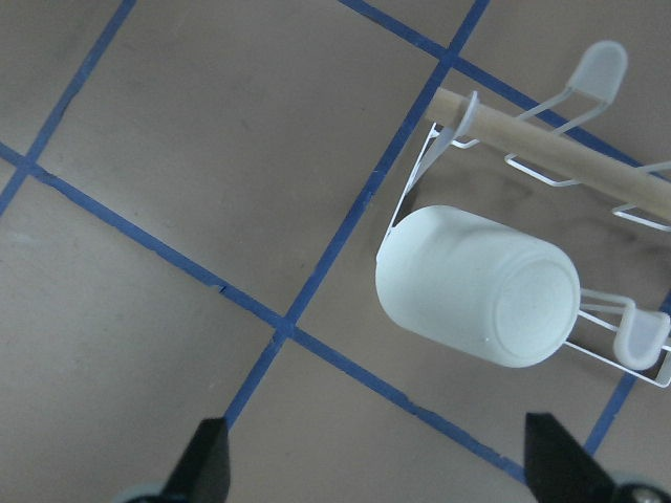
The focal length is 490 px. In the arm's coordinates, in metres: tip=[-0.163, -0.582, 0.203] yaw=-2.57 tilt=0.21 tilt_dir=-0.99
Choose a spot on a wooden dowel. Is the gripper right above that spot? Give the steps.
Wooden dowel: pixel (560, 154)
Going straight down, the gripper lands at: (357, 359)
Offset right in the image ≈ 0.081 m
Offset up in the image ≈ 0.101 m
Image right, in the arm's axes = (cos(yaw), sin(yaw)) = (cos(-2.57), sin(-2.57)) = (-0.841, -0.541)
Image up, in the arm's axes = (-sin(yaw), cos(yaw)) = (0.541, -0.841)
Move = offset right × image right + offset up × image up = 0.081 × (-0.841, -0.541) + 0.101 × (0.541, -0.841) = (-0.013, -0.129) m
New position = tip + move = (-0.163, -0.582) + (-0.013, -0.129) = (-0.176, -0.711) m
Distance to move = √((-0.013)² + (-0.129)²) = 0.130 m
Lined up (within 0.02 m)? 0.130 ≥ 0.02, so no
